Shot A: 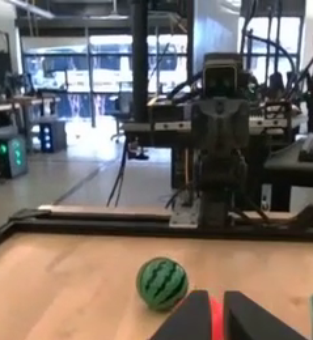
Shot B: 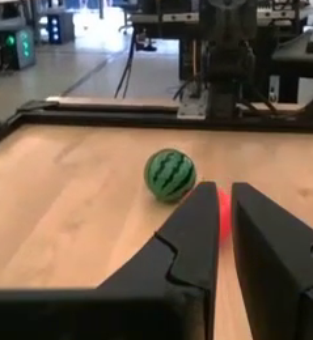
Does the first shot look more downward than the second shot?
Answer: No
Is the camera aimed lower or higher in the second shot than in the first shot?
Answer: Lower
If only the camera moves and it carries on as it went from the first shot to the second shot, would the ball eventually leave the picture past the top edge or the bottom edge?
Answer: The top edge
